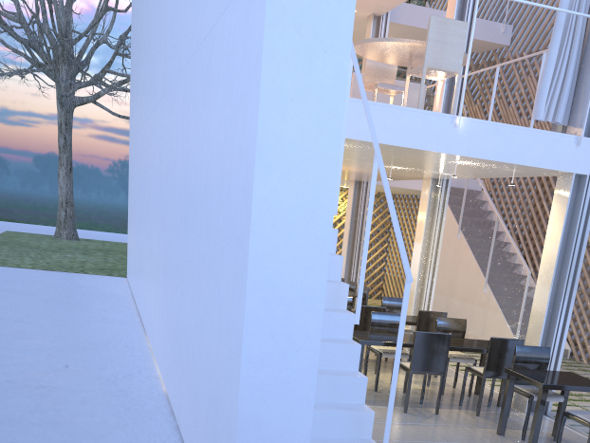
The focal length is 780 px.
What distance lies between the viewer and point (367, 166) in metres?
5.63

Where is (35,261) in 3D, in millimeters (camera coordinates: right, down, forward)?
(-3135, 496, 10074)

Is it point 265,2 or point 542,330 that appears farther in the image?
point 542,330

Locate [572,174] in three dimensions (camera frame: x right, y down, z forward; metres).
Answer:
(1.38, -0.23, 4.17)

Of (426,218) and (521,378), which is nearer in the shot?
(521,378)

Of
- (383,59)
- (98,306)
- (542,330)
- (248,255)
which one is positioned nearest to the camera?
(248,255)

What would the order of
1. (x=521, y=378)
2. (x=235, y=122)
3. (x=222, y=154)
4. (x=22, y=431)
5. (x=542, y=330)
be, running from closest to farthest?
(x=235, y=122) < (x=222, y=154) < (x=22, y=431) < (x=521, y=378) < (x=542, y=330)

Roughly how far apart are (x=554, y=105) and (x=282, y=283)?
2750mm

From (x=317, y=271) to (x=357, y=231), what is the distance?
19.3 ft

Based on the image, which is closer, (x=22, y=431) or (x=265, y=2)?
(x=265, y=2)

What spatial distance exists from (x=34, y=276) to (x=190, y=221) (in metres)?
5.80

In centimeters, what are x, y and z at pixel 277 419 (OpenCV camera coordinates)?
(-5, 47, 191)

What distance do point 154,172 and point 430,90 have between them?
5010 mm

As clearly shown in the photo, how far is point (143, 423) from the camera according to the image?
3.25m

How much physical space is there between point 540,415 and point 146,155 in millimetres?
3634

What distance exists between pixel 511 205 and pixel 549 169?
3.69 metres

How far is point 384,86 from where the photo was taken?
15.8ft

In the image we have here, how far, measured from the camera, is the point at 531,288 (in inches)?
280

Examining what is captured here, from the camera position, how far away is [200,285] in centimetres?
272

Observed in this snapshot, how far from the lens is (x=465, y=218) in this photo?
25.2 ft

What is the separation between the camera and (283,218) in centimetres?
190

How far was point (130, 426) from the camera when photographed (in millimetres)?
3190

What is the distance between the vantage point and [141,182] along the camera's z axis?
658 cm
